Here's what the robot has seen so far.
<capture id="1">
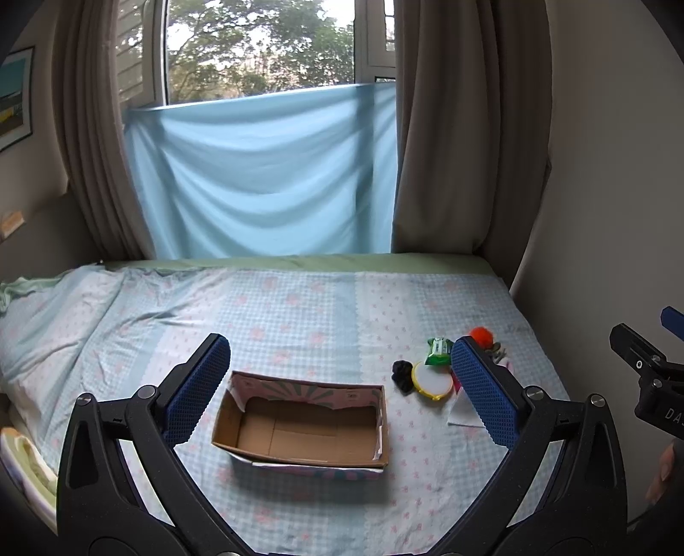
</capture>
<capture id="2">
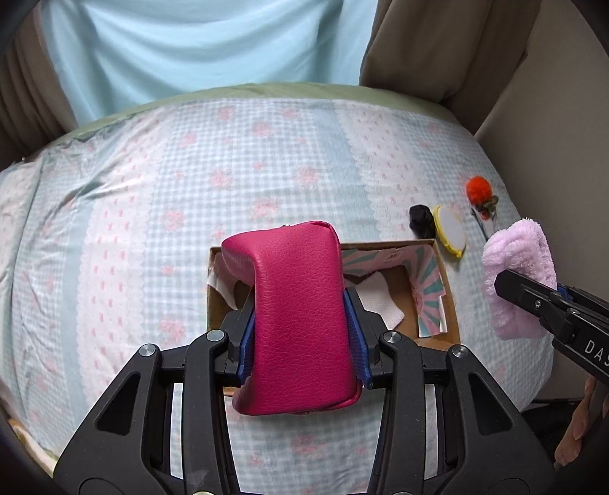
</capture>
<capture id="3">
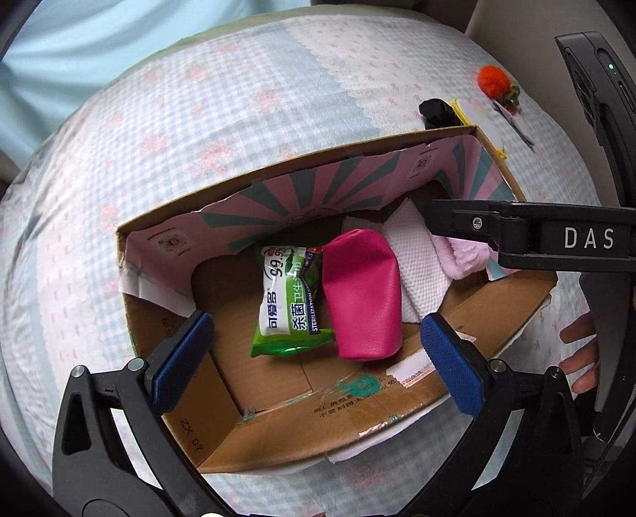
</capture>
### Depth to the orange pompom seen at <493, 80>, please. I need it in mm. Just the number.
298

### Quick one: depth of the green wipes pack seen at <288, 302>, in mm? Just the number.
174

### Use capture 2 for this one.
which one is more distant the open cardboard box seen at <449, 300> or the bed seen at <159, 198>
bed

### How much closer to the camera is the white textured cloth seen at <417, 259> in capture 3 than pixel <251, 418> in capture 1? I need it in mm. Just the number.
262

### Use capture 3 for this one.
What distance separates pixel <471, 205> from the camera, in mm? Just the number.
96

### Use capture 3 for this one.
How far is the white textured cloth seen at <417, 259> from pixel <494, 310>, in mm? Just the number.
91

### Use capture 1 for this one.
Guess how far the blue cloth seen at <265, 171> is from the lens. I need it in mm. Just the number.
1030

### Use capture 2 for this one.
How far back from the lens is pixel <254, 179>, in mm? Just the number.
439

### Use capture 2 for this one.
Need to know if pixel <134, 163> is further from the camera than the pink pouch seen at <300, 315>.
yes

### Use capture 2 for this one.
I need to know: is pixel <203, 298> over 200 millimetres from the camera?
yes

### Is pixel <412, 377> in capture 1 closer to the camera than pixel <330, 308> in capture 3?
no

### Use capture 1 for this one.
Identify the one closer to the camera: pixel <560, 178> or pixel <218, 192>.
pixel <560, 178>

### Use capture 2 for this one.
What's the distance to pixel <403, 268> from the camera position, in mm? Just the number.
391

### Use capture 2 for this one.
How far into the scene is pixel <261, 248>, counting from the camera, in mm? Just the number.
105

